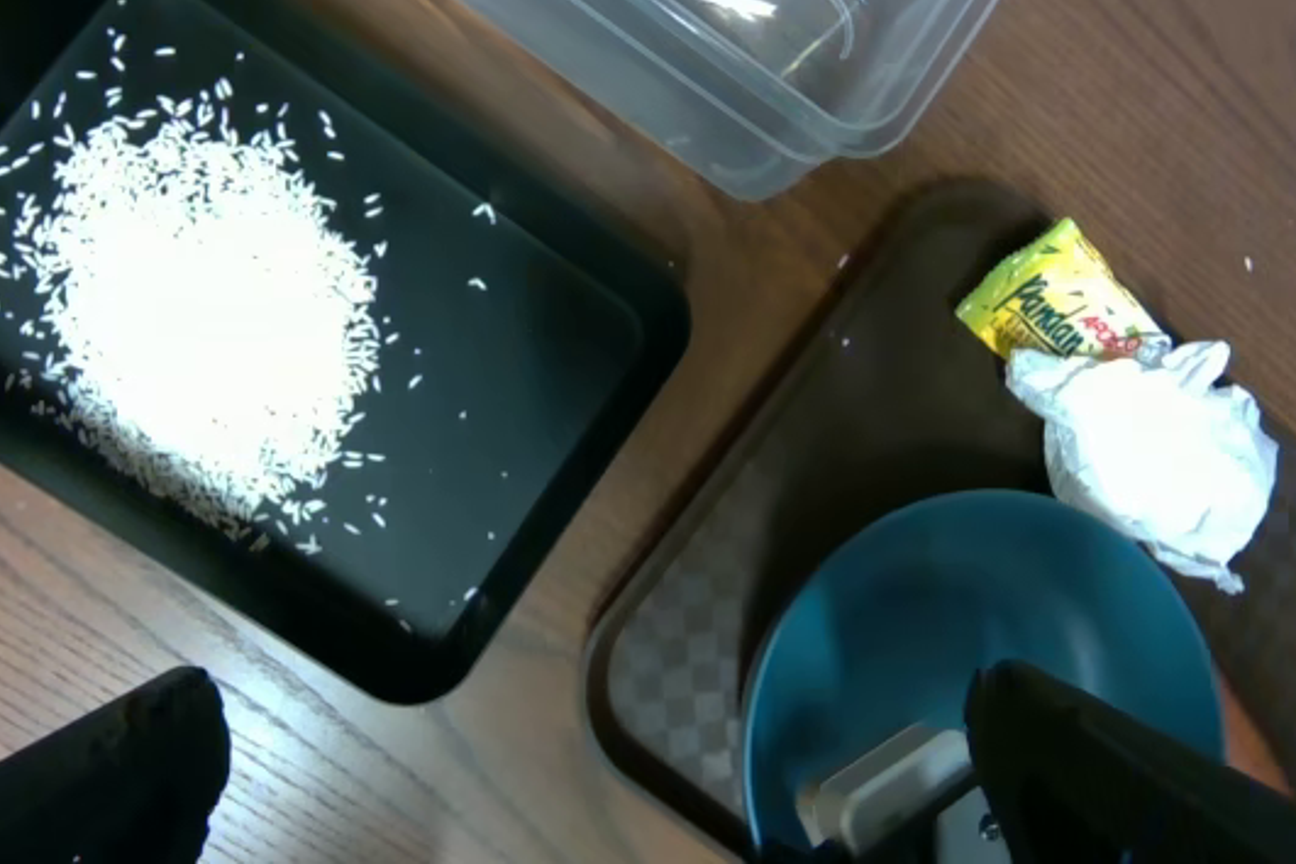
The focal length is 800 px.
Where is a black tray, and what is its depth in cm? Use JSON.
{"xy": [545, 352], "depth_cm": 32.5}
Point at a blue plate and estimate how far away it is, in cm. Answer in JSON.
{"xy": [984, 579], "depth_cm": 34.1}
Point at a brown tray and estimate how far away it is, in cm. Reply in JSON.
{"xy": [892, 425], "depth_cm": 34.5}
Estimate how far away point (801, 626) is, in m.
0.321
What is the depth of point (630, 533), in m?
0.330
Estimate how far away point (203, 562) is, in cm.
30.1
